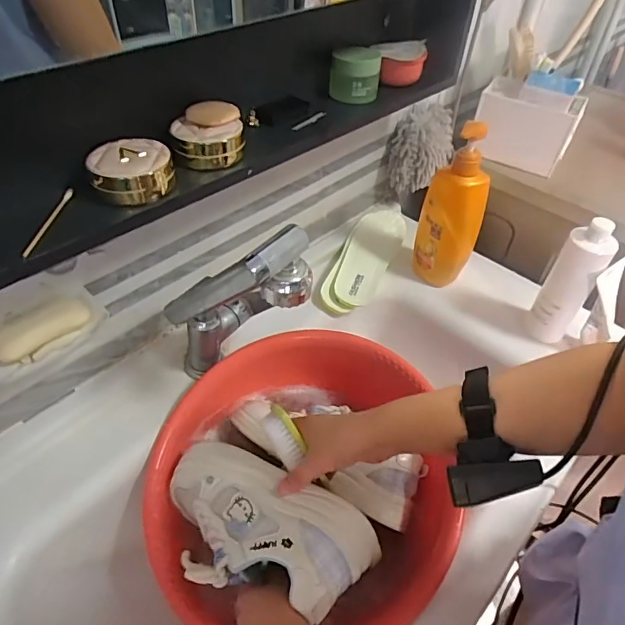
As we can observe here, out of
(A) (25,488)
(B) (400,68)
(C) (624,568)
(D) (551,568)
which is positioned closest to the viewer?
(C) (624,568)

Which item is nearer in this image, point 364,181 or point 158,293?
point 158,293

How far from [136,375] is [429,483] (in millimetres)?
400

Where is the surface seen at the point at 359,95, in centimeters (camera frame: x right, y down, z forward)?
(6.1, -27.7, 59.2)

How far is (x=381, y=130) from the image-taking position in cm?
80.6

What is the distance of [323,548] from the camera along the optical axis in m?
0.421

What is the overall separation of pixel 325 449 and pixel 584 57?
1.378 meters

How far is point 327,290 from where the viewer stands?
73.9 centimetres

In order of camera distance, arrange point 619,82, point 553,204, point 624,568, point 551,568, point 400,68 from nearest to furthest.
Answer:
point 624,568
point 551,568
point 400,68
point 553,204
point 619,82

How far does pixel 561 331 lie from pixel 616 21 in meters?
1.176

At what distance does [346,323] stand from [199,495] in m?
0.372

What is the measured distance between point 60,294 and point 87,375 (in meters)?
0.137

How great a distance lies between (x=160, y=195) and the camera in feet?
1.398

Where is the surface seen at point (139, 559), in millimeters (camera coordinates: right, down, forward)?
(-212, 304, 570)

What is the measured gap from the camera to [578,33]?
828 mm

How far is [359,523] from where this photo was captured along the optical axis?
443 mm

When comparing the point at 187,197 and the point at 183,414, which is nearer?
the point at 187,197

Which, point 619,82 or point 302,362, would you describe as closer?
point 302,362

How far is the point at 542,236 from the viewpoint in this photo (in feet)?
2.780

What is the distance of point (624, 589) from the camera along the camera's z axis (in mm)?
253

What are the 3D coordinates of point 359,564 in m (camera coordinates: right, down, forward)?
(0.044, 0.235, 0.432)

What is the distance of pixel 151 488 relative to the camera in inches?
21.36

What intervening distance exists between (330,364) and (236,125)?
0.334m
